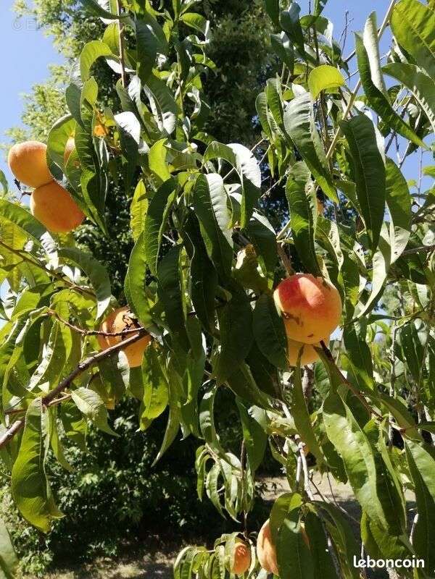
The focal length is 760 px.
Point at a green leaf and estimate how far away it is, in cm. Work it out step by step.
Location: (357, 460)
Edges: (330, 394), (388, 527)
Size in the image = √((388 - 330)² + (527 - 394)²) = 145 px
True size ≈ 13.7 cm
Depth = focal length × true size / size in the image = 760 × 13.7 / 145 = 71.8 cm
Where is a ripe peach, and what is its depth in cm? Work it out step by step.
Location: (308, 307)
Edges: (291, 276), (325, 339)
Size in the image = √((325 - 291)² + (339 - 276)²) = 72 px
True size ≈ 7.4 cm
Depth = focal length × true size / size in the image = 760 × 7.4 / 72 = 78.1 cm
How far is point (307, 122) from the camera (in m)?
0.68
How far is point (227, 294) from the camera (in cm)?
75.4
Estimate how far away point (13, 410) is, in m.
0.88
